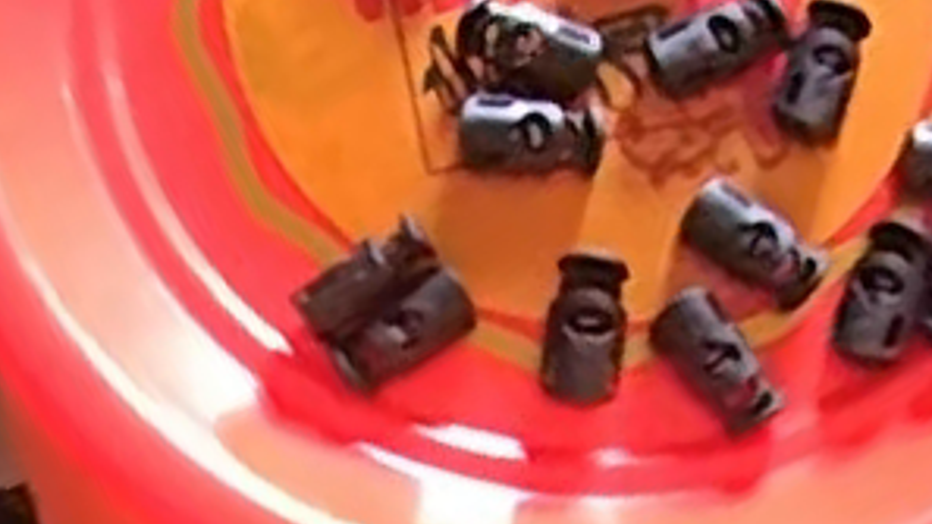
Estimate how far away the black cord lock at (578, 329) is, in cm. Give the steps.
Edge pixels: (596, 253), (574, 405)
Physical size ≈ 2.8 cm
Size in the image = √((596 - 574)² + (405 - 253)²) = 154 px
Focal length ≈ 1920 px
Distance from the camera = focal length · physical size / size in the image = 1920 · 2.8 / 154 = 34.9 cm
